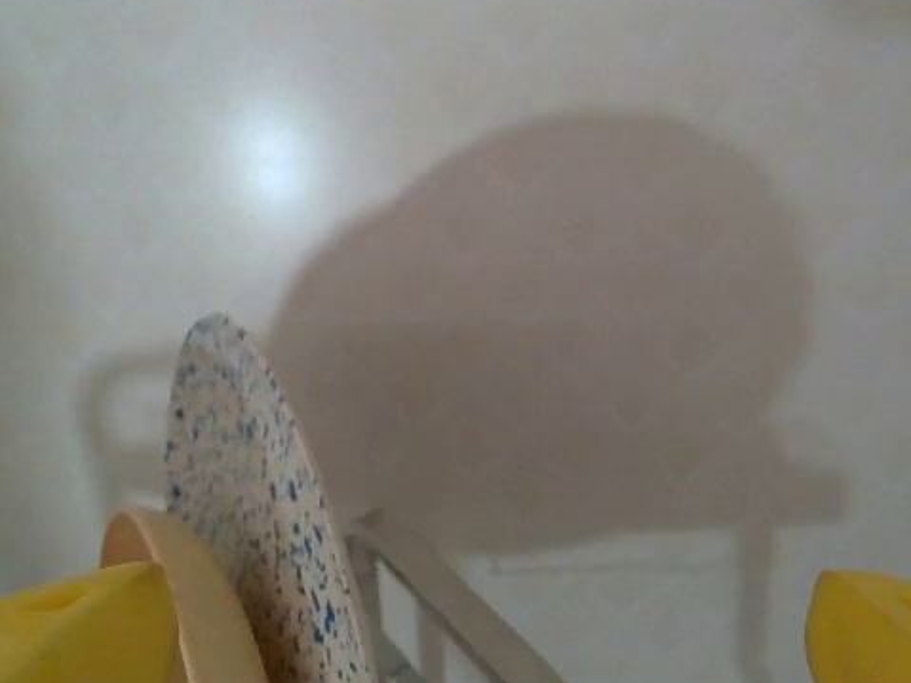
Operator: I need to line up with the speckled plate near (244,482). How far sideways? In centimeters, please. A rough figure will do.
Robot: left: 9
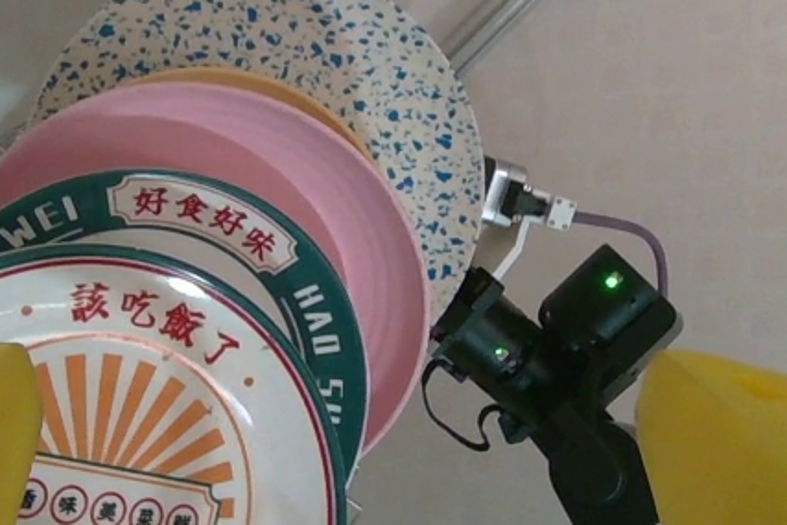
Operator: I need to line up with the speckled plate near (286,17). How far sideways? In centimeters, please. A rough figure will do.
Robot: left: 3
